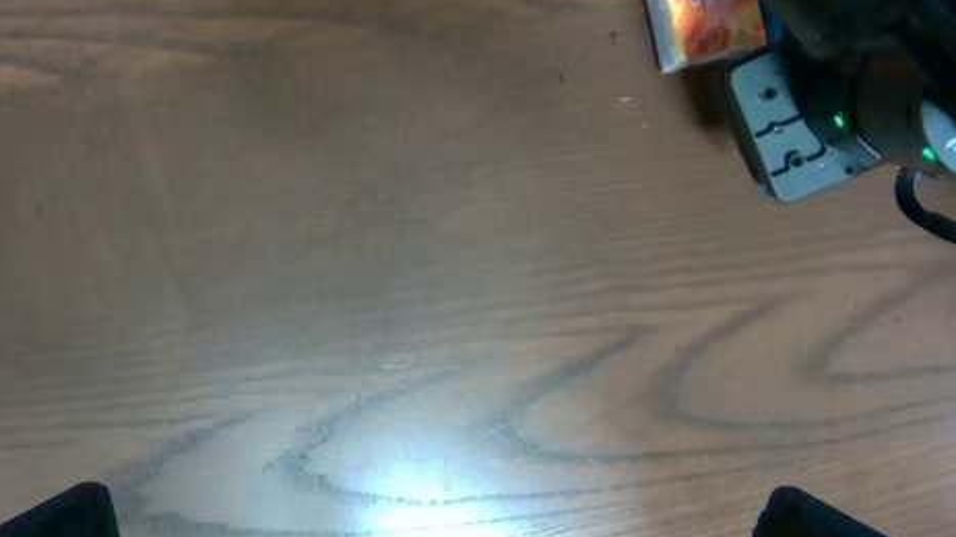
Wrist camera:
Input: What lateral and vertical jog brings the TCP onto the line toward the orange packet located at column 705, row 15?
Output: Right: 141 mm, up: 47 mm.
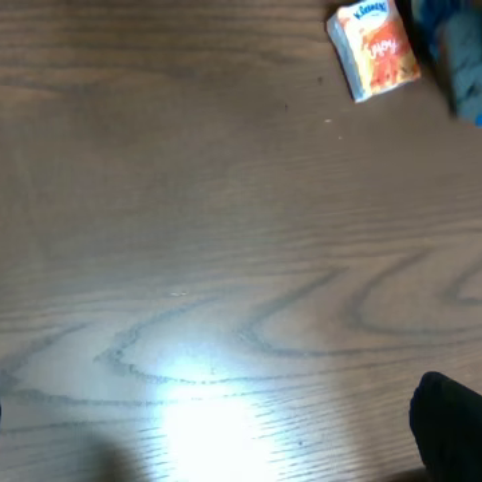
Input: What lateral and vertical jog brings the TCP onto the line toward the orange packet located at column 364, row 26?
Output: Right: 128 mm, up: 76 mm.
